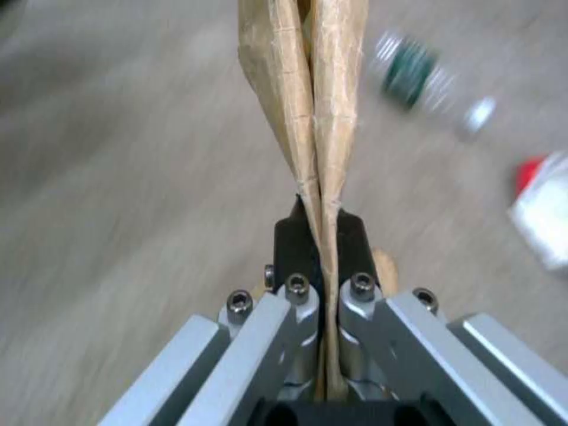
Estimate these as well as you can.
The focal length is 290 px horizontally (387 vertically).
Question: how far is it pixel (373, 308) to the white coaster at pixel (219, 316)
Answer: Can't see any white coaster.

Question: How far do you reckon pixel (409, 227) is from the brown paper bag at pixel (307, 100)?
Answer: 28.3cm.

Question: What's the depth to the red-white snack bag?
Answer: 34.2cm.

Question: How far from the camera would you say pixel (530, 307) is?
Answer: 31.8cm.

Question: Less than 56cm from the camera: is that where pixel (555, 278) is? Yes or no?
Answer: Yes.

